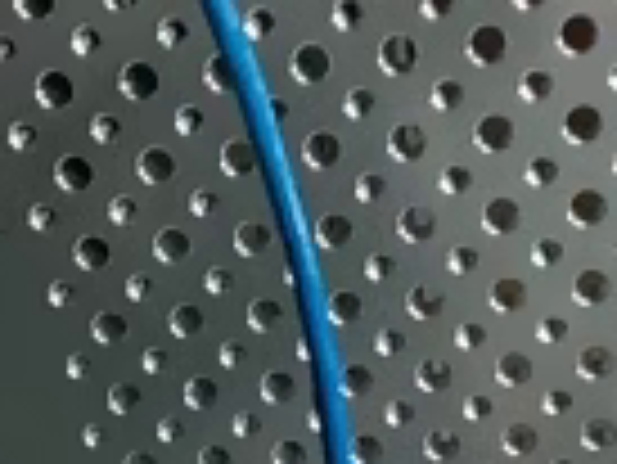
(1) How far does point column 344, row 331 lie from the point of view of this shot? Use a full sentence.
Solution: Point column 344, row 331 is at a depth of 13 inches.
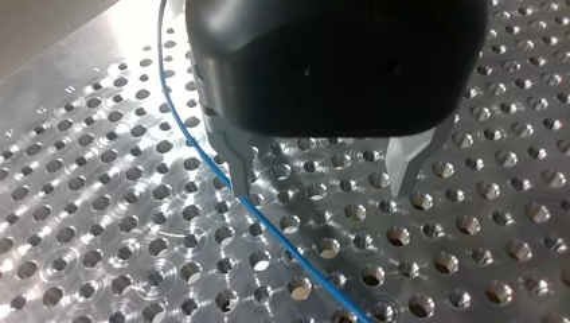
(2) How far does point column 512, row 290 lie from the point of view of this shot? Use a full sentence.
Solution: Point column 512, row 290 is at a depth of 6 inches.
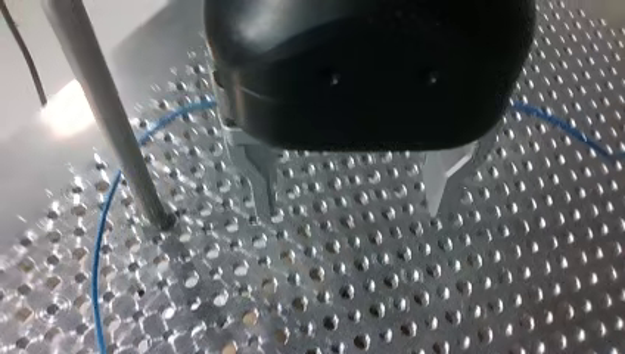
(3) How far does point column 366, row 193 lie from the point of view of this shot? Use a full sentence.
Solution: Point column 366, row 193 is at a depth of 12 inches.
